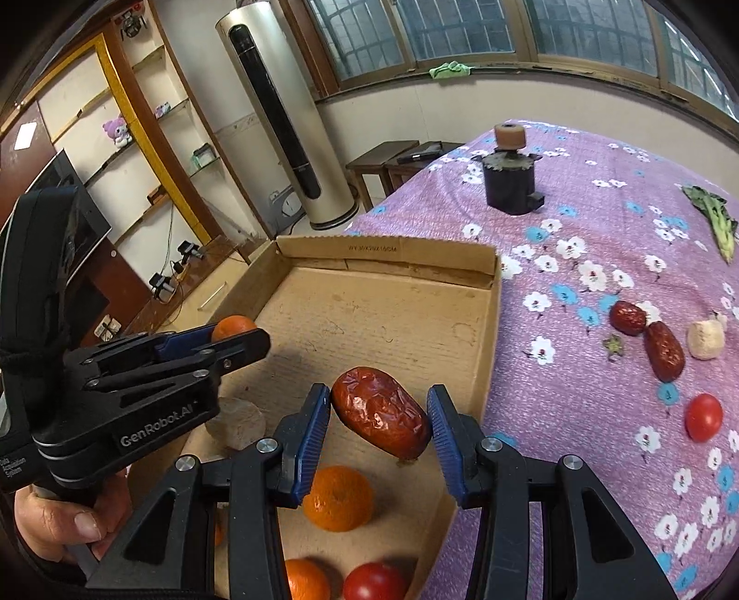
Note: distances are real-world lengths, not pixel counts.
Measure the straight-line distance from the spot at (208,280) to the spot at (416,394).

About 159.5 centimeters

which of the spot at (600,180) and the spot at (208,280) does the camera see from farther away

The spot at (208,280)

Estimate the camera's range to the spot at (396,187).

About 129.5 centimeters

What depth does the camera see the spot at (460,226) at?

About 25.1 centimeters

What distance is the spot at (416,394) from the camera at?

About 16.8 centimeters

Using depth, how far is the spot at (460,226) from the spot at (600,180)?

About 24.8 centimeters

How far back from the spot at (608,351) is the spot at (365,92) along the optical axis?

About 112.6 centimeters

